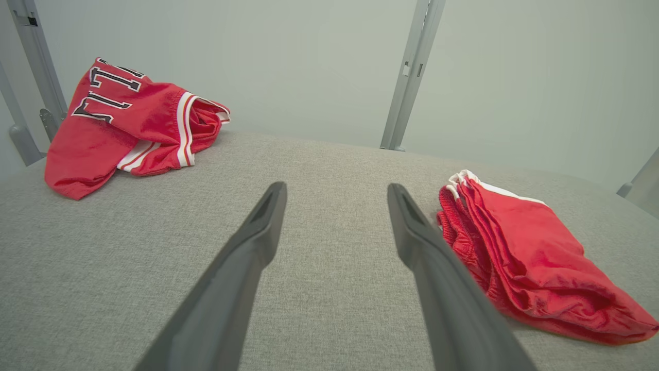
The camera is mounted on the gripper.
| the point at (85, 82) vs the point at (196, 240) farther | the point at (85, 82) |
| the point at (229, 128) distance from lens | 775 mm |
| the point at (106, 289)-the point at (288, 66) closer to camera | the point at (106, 289) |
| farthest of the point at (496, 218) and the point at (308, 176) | the point at (308, 176) |
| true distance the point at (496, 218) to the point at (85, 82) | 525 mm |
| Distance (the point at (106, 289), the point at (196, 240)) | 73 mm |
